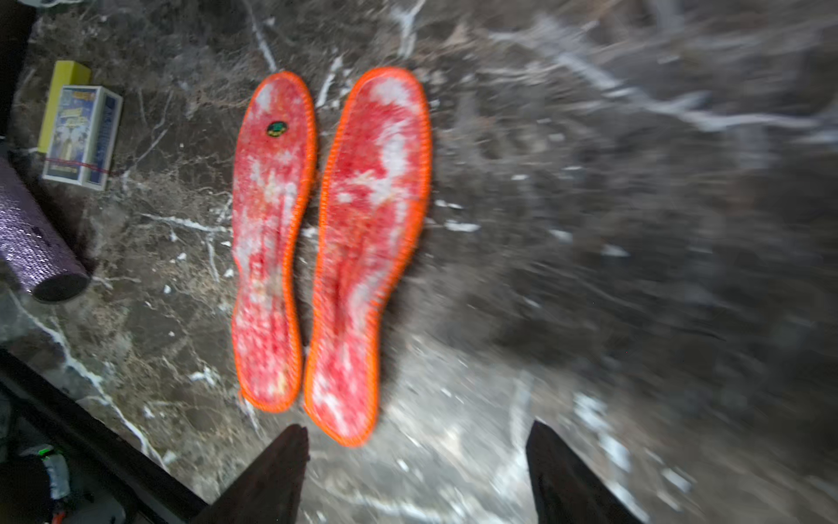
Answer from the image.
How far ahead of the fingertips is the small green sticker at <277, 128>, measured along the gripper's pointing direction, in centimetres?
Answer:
17.8 cm
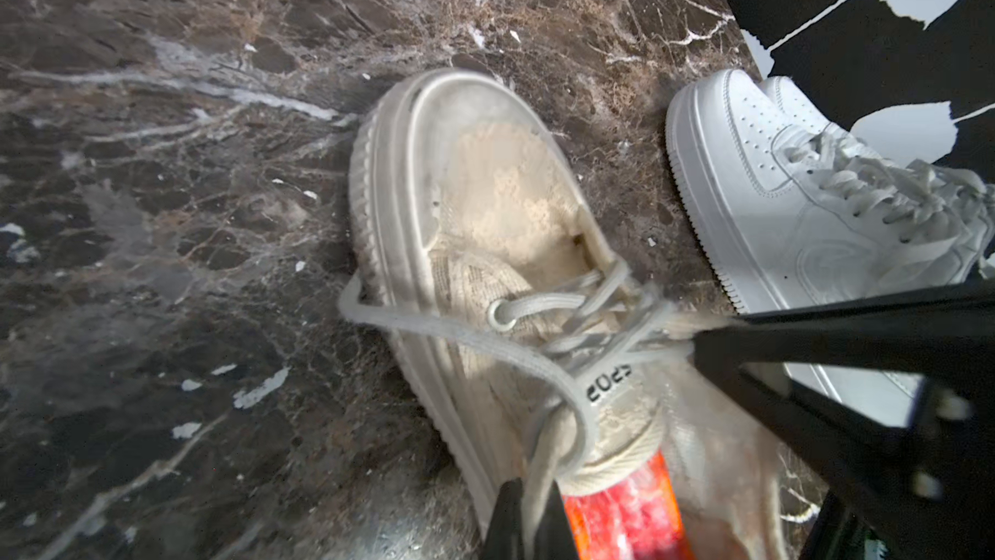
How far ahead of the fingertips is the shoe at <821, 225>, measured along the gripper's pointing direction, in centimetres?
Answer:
17.4 cm
